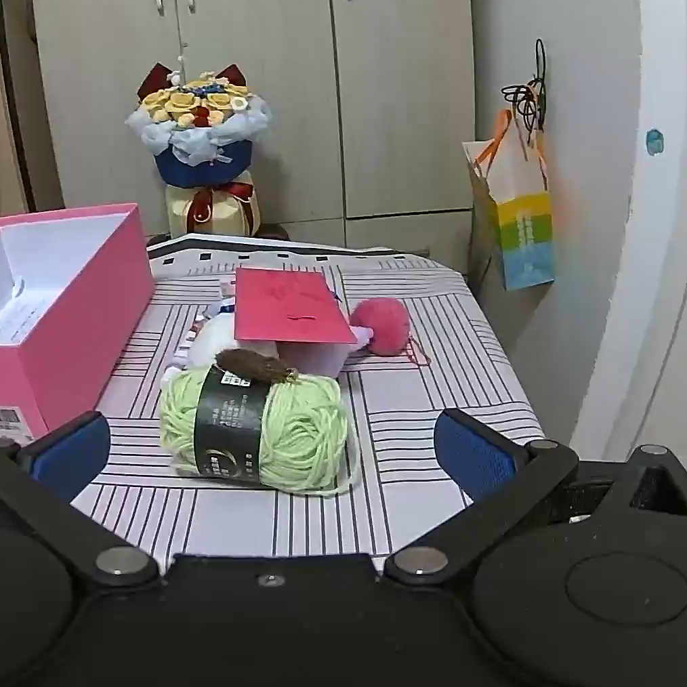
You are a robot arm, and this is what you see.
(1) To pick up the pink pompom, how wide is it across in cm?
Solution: roughly 4.7 cm
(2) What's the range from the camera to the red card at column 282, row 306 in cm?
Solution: roughly 41.7 cm
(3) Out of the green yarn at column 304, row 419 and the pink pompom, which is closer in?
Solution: the green yarn
